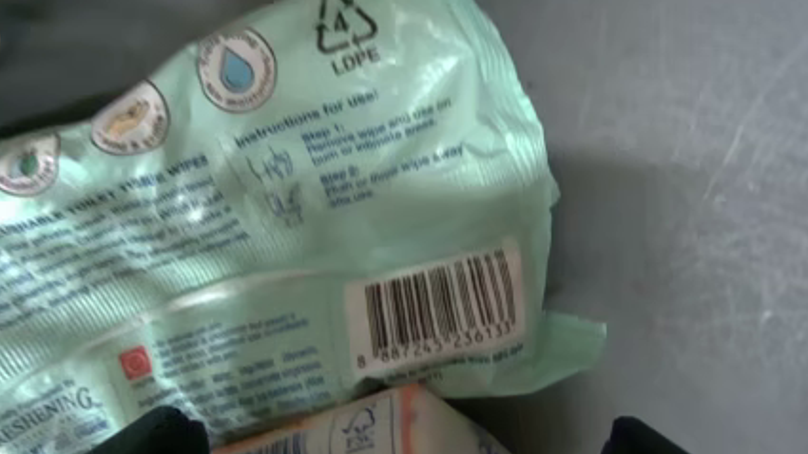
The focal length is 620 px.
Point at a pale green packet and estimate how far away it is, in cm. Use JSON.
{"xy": [236, 249], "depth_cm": 10.2}
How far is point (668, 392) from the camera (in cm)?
11.7
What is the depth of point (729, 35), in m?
0.10
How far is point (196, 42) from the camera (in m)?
0.09
